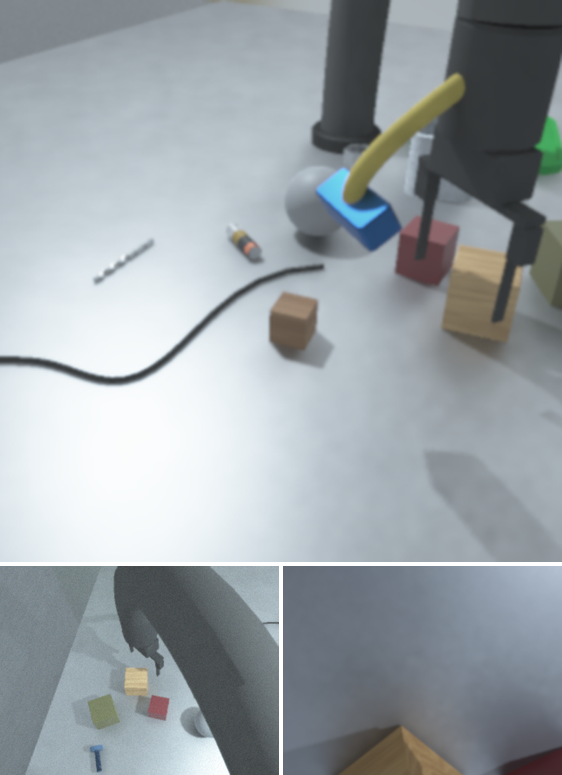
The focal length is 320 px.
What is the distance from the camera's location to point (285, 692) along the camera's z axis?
130mm

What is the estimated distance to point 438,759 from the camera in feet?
0.506

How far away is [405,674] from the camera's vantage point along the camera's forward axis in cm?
13.5

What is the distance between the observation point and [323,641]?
0.401ft

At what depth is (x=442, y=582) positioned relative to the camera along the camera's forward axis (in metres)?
0.120

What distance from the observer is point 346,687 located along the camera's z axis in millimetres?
133

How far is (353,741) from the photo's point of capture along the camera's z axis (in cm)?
14.8

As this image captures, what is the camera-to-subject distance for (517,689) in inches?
5.80

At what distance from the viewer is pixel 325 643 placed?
123mm

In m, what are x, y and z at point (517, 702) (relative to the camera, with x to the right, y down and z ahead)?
(0.042, 0.015, 0.151)
